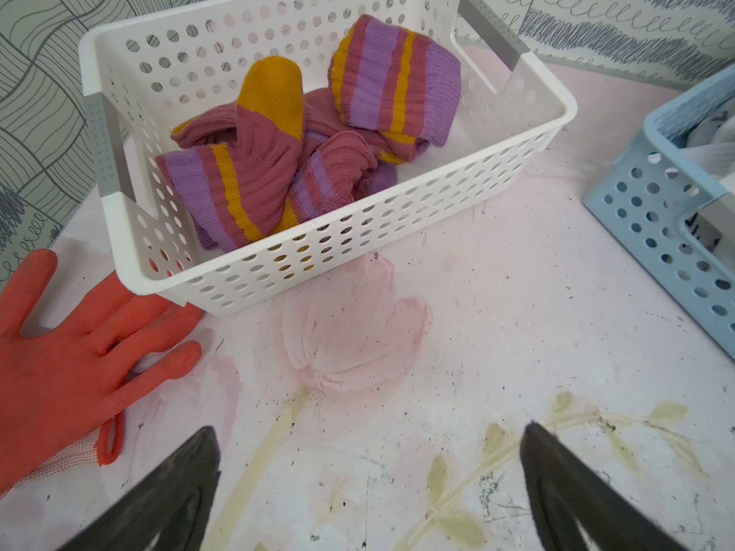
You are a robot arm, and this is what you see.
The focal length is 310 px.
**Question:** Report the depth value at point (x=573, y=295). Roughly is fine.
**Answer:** 24 cm

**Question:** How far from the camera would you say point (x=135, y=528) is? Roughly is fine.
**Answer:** 6 cm

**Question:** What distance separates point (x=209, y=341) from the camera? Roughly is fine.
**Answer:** 22 cm

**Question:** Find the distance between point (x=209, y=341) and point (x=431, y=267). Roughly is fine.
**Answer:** 17 cm

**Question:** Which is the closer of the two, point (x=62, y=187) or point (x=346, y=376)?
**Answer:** point (x=346, y=376)

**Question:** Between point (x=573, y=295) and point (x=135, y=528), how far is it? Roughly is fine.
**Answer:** 28 cm

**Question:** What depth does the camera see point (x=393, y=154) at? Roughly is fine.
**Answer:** 26 cm

